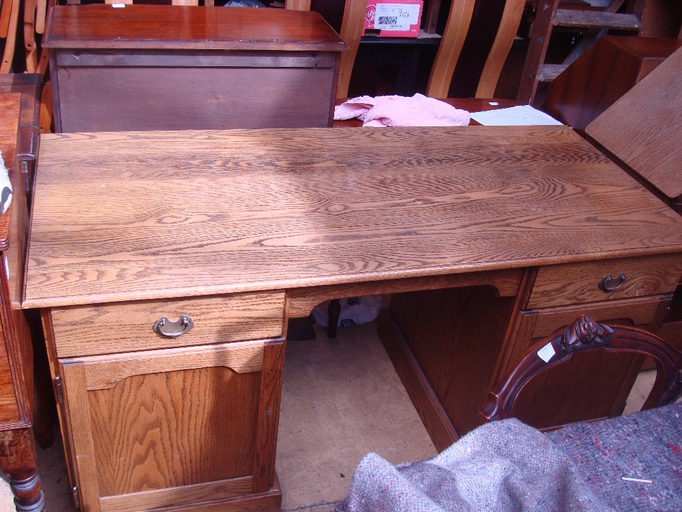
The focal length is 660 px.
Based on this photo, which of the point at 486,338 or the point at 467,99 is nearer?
the point at 486,338

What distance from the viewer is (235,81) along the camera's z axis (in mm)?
2064

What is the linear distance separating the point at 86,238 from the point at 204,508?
75 cm

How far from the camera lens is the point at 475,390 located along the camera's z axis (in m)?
1.89

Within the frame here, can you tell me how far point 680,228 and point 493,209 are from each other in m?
0.48

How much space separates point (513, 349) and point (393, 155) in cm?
62

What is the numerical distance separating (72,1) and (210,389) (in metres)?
1.74

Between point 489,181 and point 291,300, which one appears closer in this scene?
point 291,300

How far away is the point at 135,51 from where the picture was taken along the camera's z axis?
6.27ft

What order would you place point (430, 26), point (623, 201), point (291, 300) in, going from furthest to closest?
point (430, 26)
point (623, 201)
point (291, 300)

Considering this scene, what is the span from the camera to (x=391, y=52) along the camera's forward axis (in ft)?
10.0

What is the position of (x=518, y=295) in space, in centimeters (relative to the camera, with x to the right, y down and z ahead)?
(43, 10, 161)

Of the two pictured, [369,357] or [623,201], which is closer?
[623,201]

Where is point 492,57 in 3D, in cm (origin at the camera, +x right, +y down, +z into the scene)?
(71, -93, 310)

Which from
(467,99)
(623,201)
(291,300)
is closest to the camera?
(291,300)

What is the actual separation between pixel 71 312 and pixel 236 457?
586mm

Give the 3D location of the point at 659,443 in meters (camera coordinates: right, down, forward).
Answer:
(0.55, 0.32, 1.13)

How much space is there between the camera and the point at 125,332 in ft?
4.30

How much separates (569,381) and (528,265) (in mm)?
557

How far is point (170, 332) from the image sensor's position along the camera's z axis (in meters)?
1.34

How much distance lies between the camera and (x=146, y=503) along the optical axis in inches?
62.7

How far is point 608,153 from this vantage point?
2066mm

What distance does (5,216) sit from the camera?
3.76 ft
